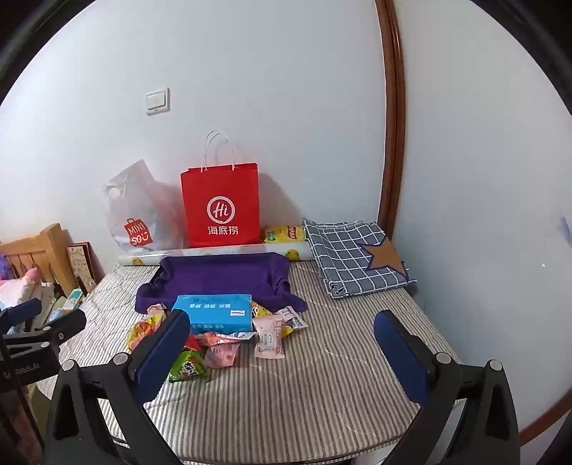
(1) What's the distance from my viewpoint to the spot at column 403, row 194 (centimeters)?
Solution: Its depth is about 67.3 centimeters.
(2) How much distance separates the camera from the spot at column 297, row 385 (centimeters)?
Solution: Close to 29.8 centimeters.
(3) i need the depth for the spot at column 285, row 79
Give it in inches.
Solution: Maybe 21.4 inches.
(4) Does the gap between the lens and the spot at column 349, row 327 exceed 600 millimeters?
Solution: Nope
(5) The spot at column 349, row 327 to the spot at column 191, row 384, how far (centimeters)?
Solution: Estimated: 31.7 centimeters.
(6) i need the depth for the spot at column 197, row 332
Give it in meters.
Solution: It's 0.349 meters away.
